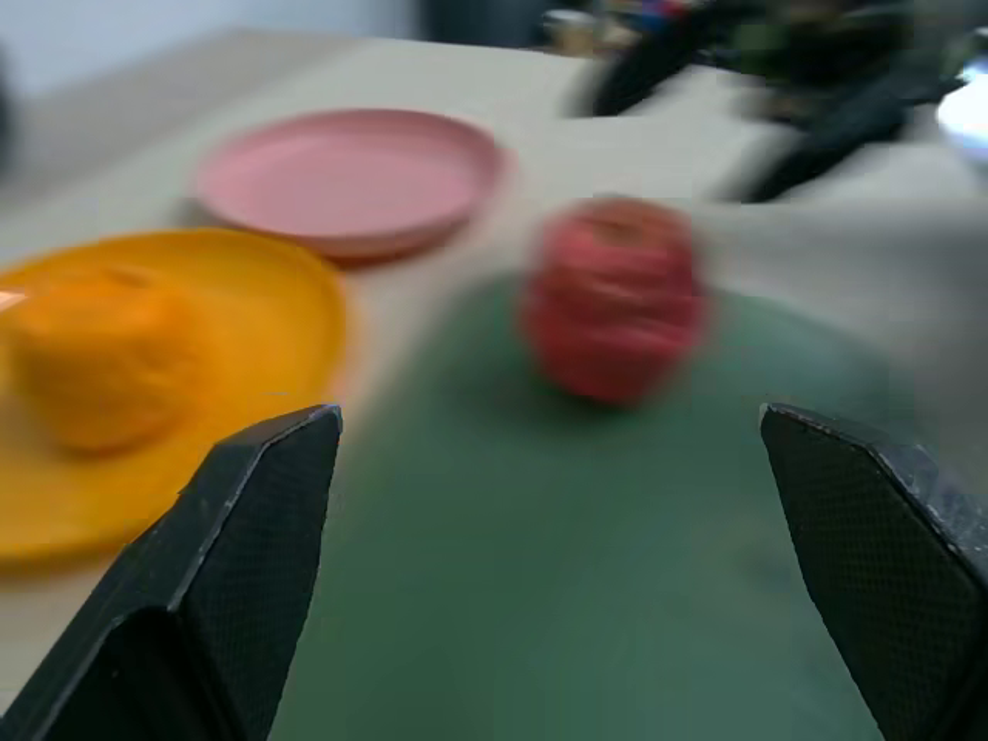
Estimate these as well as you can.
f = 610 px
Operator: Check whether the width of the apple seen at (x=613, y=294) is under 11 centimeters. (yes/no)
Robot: yes
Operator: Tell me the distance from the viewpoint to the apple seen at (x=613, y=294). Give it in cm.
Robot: It's roughly 20.5 centimeters from the lens.
